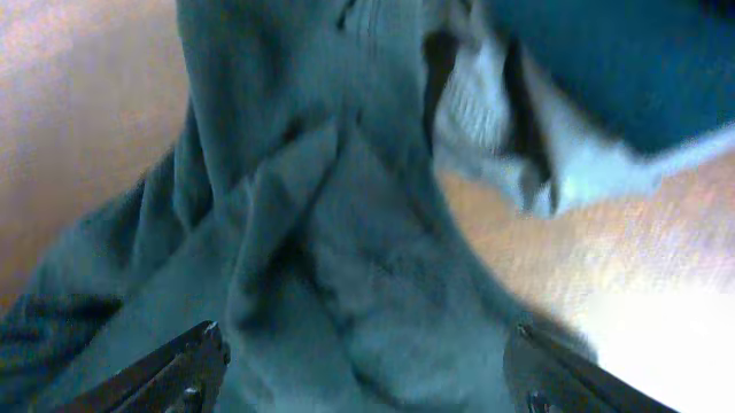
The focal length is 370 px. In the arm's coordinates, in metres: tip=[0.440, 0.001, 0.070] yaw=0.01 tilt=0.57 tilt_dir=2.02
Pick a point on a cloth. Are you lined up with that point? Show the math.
Cloth: at (361, 342)
Spot straight below the gripper: (409, 295)
Error right in the image ≈ -0.017 m
Error up in the image ≈ -0.018 m
Image right, in the arm's axes = (cos(yaw), sin(yaw)) = (cos(0.01), sin(0.01)) = (1.000, 0.010)
Image up, in the arm's axes = (-sin(yaw), cos(yaw)) = (-0.010, 1.000)
Move = error right × image right + error up × image up = -0.017 × (1.000, 0.010) + (-0.018) × (-0.010, 1.000) = (-0.017, -0.018) m
Target = tip + move = (0.440, 0.001) + (-0.017, -0.018) = (0.423, -0.017) m
Length of the move = √((-0.017)² + (-0.018)²) = 0.025 m
Lined up (within 0.02 m)? 0.025 ≥ 0.02, so no
